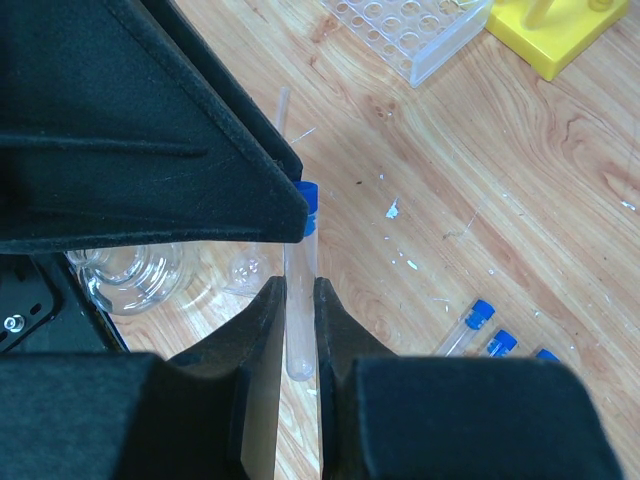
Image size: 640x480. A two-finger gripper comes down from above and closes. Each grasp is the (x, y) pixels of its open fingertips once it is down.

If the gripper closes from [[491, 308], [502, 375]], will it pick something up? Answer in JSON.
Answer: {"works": false, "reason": "blocked"}

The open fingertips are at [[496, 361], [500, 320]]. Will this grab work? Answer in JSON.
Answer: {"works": true}

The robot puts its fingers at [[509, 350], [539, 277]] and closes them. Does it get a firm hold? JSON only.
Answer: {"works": false, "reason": "misses"}

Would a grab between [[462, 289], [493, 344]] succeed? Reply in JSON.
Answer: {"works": false, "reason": "blocked"}

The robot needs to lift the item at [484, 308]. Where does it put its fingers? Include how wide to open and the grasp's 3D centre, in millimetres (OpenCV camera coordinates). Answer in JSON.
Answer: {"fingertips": [[436, 340], [518, 290]], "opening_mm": 66, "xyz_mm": [109, 53, 264]}

